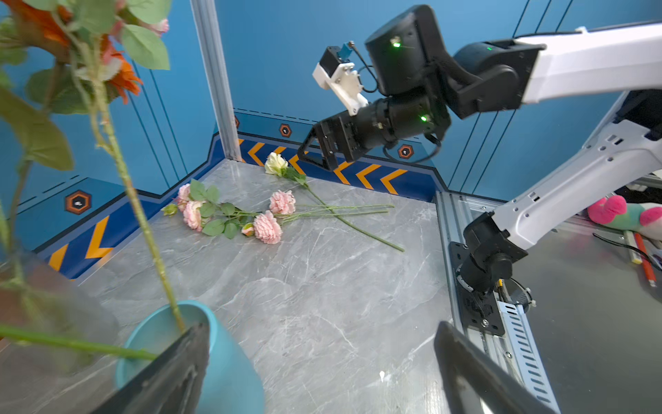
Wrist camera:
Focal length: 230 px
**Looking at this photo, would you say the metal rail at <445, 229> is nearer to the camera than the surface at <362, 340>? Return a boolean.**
False

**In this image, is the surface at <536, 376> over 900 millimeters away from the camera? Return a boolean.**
False

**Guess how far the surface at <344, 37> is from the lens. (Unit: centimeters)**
Around 58.8 centimeters.

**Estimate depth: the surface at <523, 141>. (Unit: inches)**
About 23.8 inches from the camera.

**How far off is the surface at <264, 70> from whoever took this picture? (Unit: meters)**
Somewhere near 0.691 meters.

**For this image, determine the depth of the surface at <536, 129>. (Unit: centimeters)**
Approximately 58.2 centimeters.

